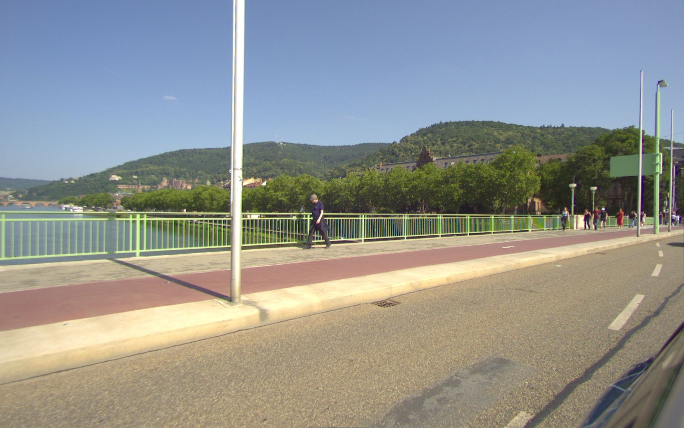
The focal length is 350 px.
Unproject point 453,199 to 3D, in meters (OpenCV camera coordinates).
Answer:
(25.37, -2.21, 77.35)

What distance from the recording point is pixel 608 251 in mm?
13991

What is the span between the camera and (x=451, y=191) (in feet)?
255

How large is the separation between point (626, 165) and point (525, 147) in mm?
52006

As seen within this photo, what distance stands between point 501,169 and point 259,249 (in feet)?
233

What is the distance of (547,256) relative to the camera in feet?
35.3

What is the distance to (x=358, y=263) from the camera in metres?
8.16

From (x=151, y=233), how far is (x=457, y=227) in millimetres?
13449

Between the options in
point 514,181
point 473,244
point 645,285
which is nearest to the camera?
point 645,285

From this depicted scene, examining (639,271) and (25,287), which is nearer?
(25,287)

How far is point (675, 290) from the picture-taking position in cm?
693

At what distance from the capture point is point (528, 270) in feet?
29.8

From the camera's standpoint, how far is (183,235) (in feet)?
29.5

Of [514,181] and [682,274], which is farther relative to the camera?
[514,181]

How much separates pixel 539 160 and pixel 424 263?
7777 cm

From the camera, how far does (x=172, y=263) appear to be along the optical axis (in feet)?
25.3

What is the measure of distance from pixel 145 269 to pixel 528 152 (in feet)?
254

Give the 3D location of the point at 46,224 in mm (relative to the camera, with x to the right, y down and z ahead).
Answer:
(-6105, 301, 7410)

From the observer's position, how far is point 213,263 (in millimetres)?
7806

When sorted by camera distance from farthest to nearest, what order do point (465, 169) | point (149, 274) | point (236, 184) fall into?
1. point (465, 169)
2. point (149, 274)
3. point (236, 184)

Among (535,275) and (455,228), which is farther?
(455,228)

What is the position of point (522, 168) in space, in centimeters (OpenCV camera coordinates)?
(3694, -802, 7070)

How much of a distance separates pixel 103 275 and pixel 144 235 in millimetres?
2244
